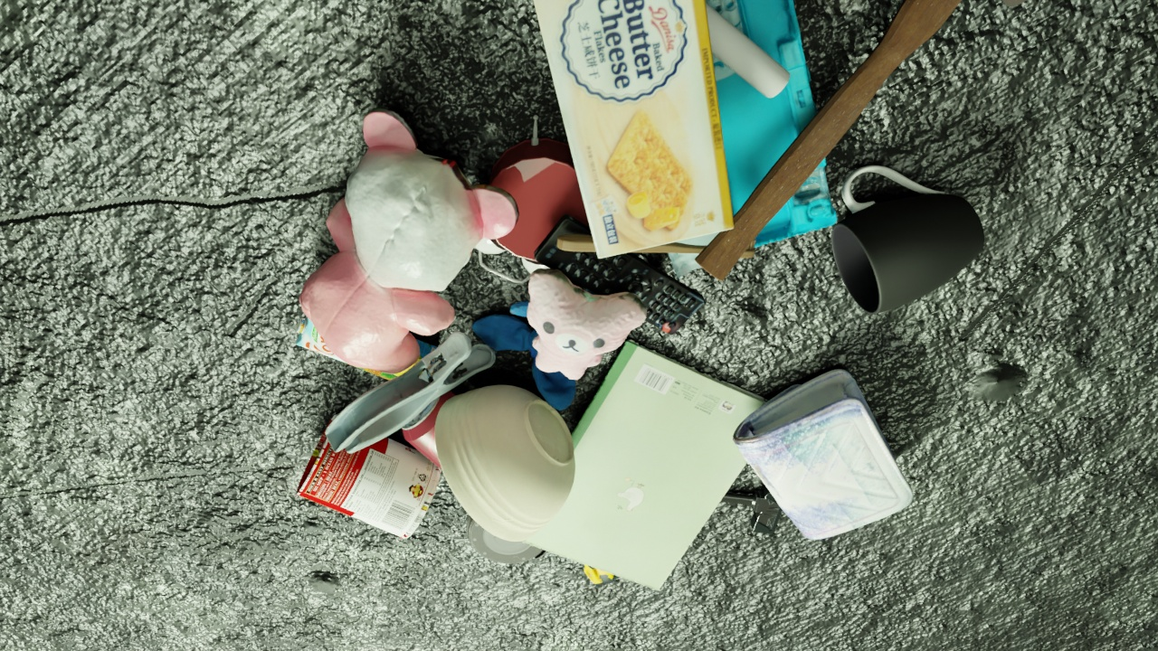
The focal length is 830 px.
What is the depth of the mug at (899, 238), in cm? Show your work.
Opposite edges: (832, 239), (985, 239)
True size ≈ 12.7 cm
Size in the image = 985 - 832 = 153 px
Depth = focal length × true size / size in the image = 830 × 12.7 / 153 = 68.9 cm
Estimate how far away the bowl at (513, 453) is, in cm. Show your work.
Opposite edges: (504, 385), (504, 539)
True size ≈ 14.3 cm
Size in the image = 539 - 385 = 154 px
Depth = focal length × true size / size in the image = 830 × 14.3 / 154 = 77.1 cm
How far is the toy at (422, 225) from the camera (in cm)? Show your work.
Opposite edges: (454, 163), (331, 354)
True size ≈ 18.5 cm
Size in the image = √((454 - 331)² + (354 - 163)²) = 227 px
Depth = focal length × true size / size in the image = 830 × 18.5 / 227 = 67.6 cm
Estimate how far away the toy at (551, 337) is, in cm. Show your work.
Opposite edges: (634, 295), (541, 395)
True size ≈ 12.3 cm
Size in the image = √((634 - 541)² + (395 - 295)²) = 137 px
Depth = focal length × true size / size in the image = 830 × 12.3 / 137 = 74.5 cm
